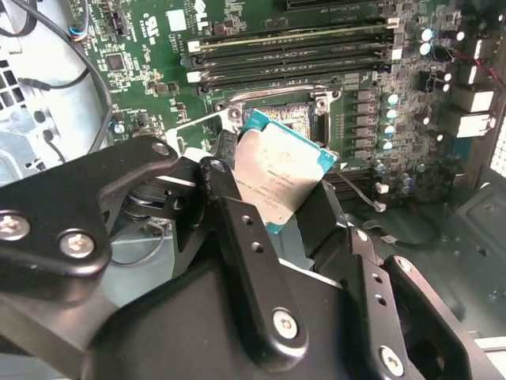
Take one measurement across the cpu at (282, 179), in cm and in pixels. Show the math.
Actual size: about 4.1 cm
Opposite edges: (236, 150), (307, 195)
Size in the image = sqrt((307 - 236)^2 + (195 - 150)^2) = 84 px
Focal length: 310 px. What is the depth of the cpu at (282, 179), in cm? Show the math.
Depth = focal length * actual size / size in the image = 310 * 4.1 / 84 = 15.1 cm
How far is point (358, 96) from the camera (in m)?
0.252
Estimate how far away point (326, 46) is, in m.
0.236
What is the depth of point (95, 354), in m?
0.053
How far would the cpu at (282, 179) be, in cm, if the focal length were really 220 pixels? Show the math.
Depth = focal length * actual size / size in the image = 220 * 4.1 / 84 = 10.7 cm
